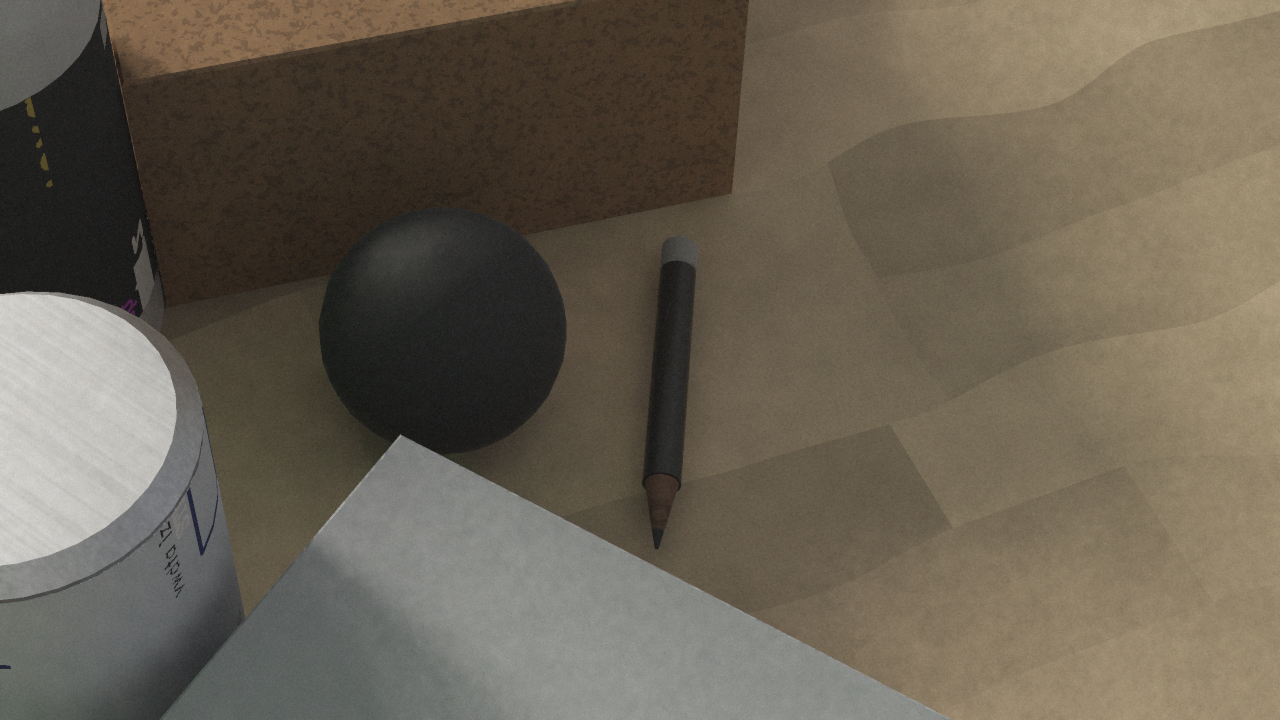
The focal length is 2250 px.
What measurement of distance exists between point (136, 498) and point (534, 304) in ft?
0.479

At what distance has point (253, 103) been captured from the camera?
0.512 metres

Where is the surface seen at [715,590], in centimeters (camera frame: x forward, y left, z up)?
(51.0, -1.7, -5.2)

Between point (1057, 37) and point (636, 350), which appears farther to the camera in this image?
point (1057, 37)

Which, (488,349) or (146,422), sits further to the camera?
(488,349)

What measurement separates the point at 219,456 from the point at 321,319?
0.046 metres

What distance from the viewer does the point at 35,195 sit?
48.0cm

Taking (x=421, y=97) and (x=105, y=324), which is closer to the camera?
(x=105, y=324)

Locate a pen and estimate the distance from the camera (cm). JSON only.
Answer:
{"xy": [669, 380], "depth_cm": 53.6}

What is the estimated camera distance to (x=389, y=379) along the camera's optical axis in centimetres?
49.4

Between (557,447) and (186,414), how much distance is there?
0.522ft

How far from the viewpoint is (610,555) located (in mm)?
408

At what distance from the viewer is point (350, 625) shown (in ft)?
1.303

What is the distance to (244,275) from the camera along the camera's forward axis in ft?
1.822

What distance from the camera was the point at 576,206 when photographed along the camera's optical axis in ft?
1.876

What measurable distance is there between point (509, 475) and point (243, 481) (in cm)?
6.2

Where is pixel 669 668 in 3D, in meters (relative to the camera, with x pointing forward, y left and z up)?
(0.394, -0.005, -0.054)

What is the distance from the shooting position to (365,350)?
495 millimetres
